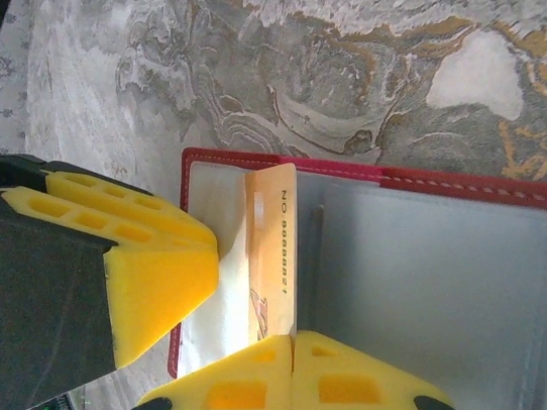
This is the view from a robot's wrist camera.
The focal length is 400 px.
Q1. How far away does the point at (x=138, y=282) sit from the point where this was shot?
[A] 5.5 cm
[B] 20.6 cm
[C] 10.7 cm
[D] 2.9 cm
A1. C

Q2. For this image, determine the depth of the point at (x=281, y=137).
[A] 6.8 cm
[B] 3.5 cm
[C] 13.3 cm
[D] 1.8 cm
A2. C

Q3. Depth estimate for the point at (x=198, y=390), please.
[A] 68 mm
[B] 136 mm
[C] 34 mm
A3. A

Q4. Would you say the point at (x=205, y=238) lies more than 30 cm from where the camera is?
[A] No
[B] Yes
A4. A

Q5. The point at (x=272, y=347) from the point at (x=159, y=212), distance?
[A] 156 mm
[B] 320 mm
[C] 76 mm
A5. C

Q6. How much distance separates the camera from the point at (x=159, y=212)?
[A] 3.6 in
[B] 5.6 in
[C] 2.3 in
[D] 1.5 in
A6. B

